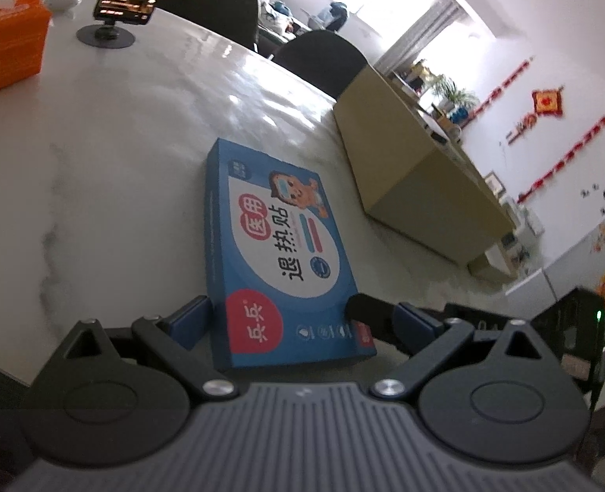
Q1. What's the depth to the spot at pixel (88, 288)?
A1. 11.5 centimetres.

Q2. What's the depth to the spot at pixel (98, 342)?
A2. 6.8 centimetres.

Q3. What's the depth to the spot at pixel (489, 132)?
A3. 259.4 centimetres.

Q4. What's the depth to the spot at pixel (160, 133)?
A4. 20.3 centimetres.

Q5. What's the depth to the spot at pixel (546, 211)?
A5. 179.3 centimetres.

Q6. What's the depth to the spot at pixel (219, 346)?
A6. 12.8 centimetres.

